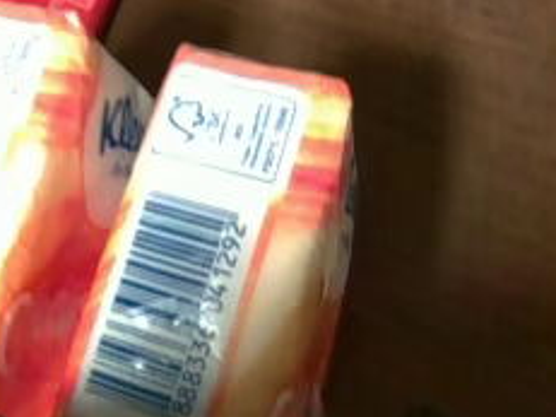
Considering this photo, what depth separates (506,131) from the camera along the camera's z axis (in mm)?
142

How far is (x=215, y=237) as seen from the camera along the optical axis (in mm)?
92

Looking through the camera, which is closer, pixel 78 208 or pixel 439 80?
pixel 78 208

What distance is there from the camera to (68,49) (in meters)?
0.100

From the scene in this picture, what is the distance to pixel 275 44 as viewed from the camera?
6.02 inches

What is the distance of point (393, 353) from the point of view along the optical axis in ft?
0.453

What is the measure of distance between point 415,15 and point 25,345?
9.3 cm

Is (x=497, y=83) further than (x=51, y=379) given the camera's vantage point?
Yes

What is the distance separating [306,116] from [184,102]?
15mm

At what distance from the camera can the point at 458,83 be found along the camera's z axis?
0.145 metres

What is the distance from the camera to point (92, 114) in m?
0.105

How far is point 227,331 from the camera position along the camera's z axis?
0.298 feet

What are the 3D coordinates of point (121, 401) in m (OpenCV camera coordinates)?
(-0.018, 0.023, 0.090)

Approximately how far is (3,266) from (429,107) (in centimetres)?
8.3

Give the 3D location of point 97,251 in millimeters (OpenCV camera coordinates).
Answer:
(-26, 6, 110)

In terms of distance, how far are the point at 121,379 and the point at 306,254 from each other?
0.026 m

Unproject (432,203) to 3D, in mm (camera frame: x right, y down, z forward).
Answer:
(27, -1, 142)

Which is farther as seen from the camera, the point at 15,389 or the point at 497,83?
the point at 497,83

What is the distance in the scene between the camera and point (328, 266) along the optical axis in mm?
103

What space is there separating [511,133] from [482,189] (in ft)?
0.037
